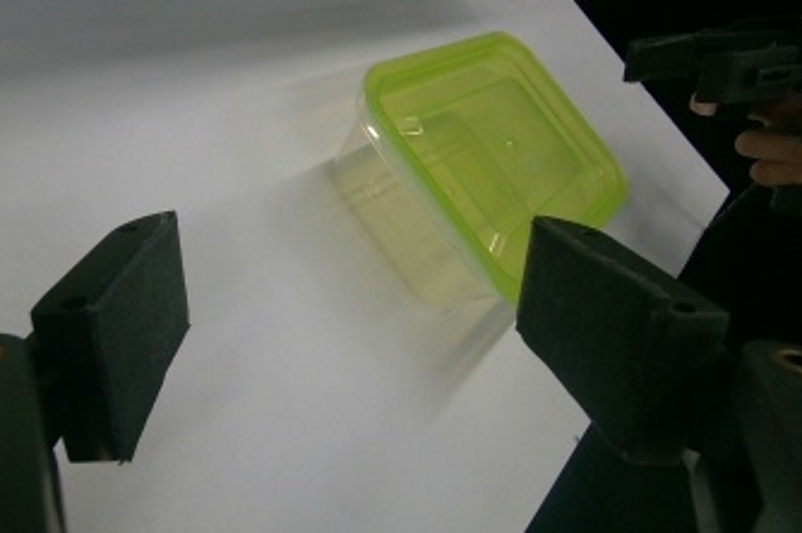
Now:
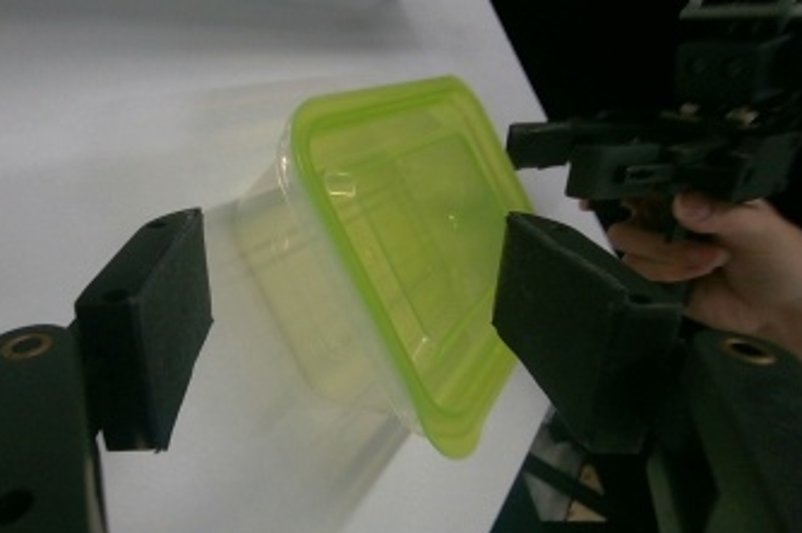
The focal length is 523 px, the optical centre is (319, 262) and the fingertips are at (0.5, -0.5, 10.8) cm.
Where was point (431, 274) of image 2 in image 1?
[508, 206]
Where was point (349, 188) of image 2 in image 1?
[417, 129]
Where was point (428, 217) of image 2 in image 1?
[499, 158]
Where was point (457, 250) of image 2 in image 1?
[529, 186]
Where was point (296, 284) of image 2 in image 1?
[389, 217]
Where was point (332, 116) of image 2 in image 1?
[396, 75]
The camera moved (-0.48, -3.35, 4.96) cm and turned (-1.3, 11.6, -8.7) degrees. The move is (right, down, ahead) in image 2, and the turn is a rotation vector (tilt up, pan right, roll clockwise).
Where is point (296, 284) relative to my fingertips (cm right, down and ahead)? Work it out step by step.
Same point in image 1: (389, 217)
Lens distortion: small
Without the rotation = (389, 217) rotated by (1.3, -11.6, 8.7) degrees = (290, 208)
Shift in y = 208 - 284 = -76 px
Pixels from centre = 208 - 262 = -54 px
Depth = (focal length * move down - pixels from centre * move ahead) / shift = (523 * (-3.35) - (-54) * 4.96) / (-76) = (-1752.05 - (-267.84)) / (-76) = -1484.21 / (-76) = 19.5 cm
Right of the camera = (x - centre x) * depth / focal length = (296 - 319) * 19.5 / 523 = -0.9 cm
Down from the camera = (y - centre y) * depth / focal length = (284 - 262) * 19.5 / 523 = 0.8 cm
Offset = (right, down, depth) - fingertips = (-0.9, 0.8, 19.5) - (0.5, -0.5, 10.8) = (-1.4, 1.3, 8.7) cm
Between the fingers? no
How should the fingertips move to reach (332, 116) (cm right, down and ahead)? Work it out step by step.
Same point in image 1: (396, 75)
Lens distortion: small
Without the rotation = (396, 75) rotated by (1.3, -11.6, 8.7) degrees = (318, 70)
Shift in y = 70 - 116 = -46 px
Pixels from centre = 70 - 262 = -192 px
Depth = (focal length * move down - pixels from centre * move ahead) / shift = (523 * (-3.35) - (-192) * 4.96) / (-46) = (-1752.05 - (-952.32)) / (-46) = -799.73 / (-46) = 17.4 cm
Right of the camera = (x - centre x) * depth / focal length = (332 - 319) * 17.4 / 523 = 0.4 cm
Down from the camera = (y - centre y) * depth / focal length = (116 - 262) * 17.4 / 523 = -4.9 cm
Offset = (right, down, depth) - fingertips = (0.4, -4.9, 17.4) - (0.5, -0.5, 10.8) = (-0.1, -4.4, 6.6) cm
Between the fingers? no
